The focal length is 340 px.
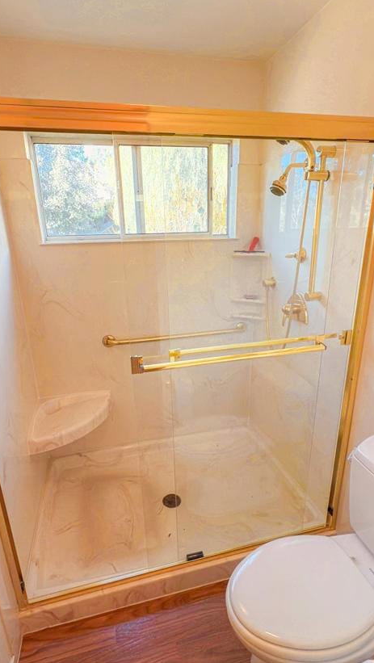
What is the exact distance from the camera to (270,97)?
1.92m

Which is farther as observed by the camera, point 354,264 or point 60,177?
point 60,177

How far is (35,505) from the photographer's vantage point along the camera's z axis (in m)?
1.67

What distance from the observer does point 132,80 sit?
1.79 metres

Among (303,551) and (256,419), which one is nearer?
(303,551)

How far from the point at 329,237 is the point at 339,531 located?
1.40 meters

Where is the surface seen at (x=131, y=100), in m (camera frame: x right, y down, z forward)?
(-0.29, -1.20, 1.82)

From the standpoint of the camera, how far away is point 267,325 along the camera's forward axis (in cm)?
195

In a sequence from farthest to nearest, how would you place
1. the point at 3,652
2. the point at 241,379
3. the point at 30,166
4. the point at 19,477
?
the point at 241,379 > the point at 30,166 > the point at 19,477 > the point at 3,652

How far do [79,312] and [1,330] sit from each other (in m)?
0.56

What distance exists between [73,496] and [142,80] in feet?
7.41

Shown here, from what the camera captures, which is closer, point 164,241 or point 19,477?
point 19,477

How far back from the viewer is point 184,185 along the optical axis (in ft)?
5.84

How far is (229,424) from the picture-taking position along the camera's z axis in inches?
88.4

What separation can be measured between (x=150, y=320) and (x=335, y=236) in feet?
3.09

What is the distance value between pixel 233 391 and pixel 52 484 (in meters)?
1.22

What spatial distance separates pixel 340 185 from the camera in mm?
1476

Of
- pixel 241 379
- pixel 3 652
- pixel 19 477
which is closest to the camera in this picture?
pixel 3 652

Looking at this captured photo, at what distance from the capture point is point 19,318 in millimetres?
1860

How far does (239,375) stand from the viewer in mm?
2169

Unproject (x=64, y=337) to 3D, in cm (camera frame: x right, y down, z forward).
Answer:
(-74, 4, 205)

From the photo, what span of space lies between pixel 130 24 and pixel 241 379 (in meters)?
1.87

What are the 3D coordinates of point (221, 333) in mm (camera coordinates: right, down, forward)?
(200, 13, 1987)
